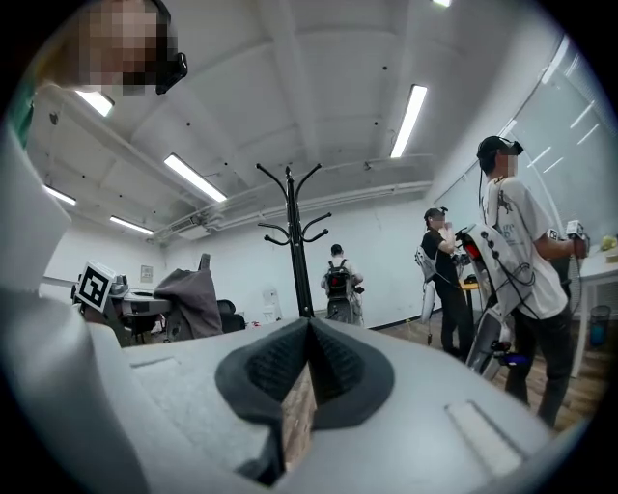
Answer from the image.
I'd like to know which is nearer the camera: the spot at pixel (271, 265) or the spot at pixel (403, 143).
a: the spot at pixel (403, 143)
b: the spot at pixel (271, 265)
=> a
I'd like to know which is nearer the camera: the spot at pixel (289, 143) or the spot at pixel (232, 294).
a: the spot at pixel (232, 294)
b: the spot at pixel (289, 143)
=> b
I'd like to know which is nearer the camera: the spot at pixel (294, 249) or the spot at pixel (404, 267).
a: the spot at pixel (294, 249)
b: the spot at pixel (404, 267)
=> a
How far does the camera sit from the spot at pixel (220, 220)?
a: 3.34 m
b: 1.55 m
c: 0.72 m
=> a
Using depth, how far is the spot at pixel (232, 294) from the spot at pixel (403, 143)?
a: 1.25 m
b: 2.42 m
c: 4.66 m
d: 8.97 m
=> c
Measure the spot at pixel (404, 267) to the spot at pixel (294, 249), straight line.
a: 3.09 m
b: 1.50 m
=> a
